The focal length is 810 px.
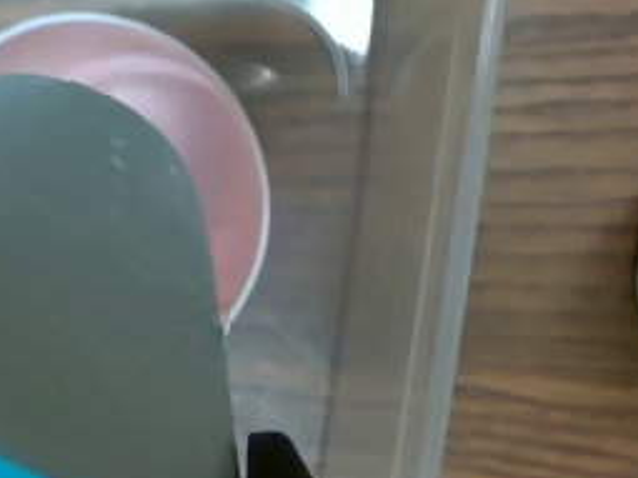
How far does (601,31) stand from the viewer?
24.3 centimetres

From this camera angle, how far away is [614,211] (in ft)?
0.83

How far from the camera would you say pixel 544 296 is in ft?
0.85

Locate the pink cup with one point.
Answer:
(193, 138)

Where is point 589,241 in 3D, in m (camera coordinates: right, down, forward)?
(0.080, 0.000, 0.256)

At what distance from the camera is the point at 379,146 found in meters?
0.25

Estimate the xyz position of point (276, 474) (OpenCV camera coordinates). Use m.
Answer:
(-0.004, 0.023, 0.081)

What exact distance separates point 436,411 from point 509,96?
0.12 meters

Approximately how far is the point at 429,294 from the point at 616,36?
128 mm

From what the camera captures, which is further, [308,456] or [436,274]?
[308,456]

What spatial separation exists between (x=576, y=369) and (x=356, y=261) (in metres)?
0.08

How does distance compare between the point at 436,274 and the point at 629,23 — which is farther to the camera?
the point at 629,23

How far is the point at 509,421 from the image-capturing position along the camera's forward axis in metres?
0.27

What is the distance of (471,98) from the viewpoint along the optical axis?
0.482ft

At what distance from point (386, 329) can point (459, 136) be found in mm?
120

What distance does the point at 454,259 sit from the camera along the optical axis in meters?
0.15

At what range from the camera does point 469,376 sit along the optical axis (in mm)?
264
